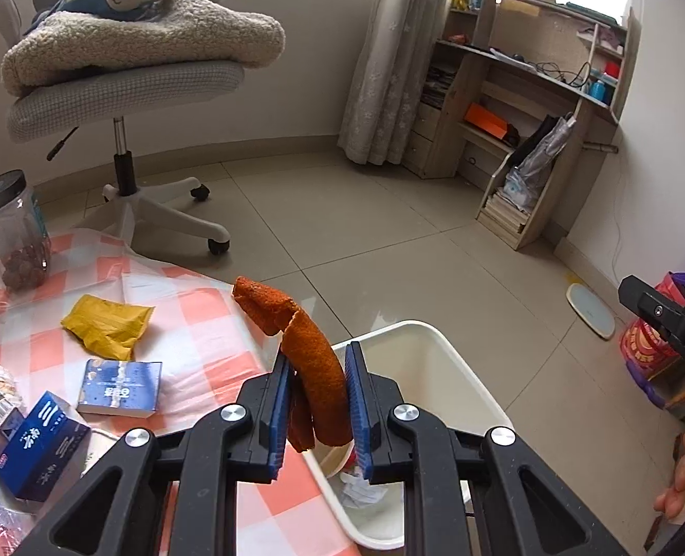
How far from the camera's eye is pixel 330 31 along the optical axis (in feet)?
3.565

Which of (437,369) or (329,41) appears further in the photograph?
(329,41)

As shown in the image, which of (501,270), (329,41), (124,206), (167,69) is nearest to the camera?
(167,69)

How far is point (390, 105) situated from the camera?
1.200m

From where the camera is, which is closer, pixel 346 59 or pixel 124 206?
pixel 124 206

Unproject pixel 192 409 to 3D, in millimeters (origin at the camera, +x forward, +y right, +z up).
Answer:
(259, -141, -127)

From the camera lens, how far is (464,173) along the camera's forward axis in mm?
1662

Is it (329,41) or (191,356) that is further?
(329,41)

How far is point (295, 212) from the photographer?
103.6 centimetres

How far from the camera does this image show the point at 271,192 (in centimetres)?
110.6

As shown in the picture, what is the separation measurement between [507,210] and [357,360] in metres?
1.300

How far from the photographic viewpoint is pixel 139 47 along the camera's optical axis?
1.036 feet

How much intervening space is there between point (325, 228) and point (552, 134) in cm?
89.9

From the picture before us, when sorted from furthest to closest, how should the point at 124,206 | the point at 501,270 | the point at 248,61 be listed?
the point at 501,270 → the point at 124,206 → the point at 248,61

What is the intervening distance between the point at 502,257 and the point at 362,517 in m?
1.033

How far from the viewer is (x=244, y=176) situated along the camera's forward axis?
1.164 m

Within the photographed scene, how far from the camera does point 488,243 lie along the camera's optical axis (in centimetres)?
117.2

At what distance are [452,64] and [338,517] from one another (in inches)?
64.84

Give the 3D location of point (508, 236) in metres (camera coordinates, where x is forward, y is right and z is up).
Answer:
(1.187, 0.696, 0.171)

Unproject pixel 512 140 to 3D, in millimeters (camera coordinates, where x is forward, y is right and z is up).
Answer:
(1250, 821, 644)

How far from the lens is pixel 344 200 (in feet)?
3.831

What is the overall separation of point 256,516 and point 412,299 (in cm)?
70.1

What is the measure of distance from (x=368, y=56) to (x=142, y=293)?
125.2 centimetres
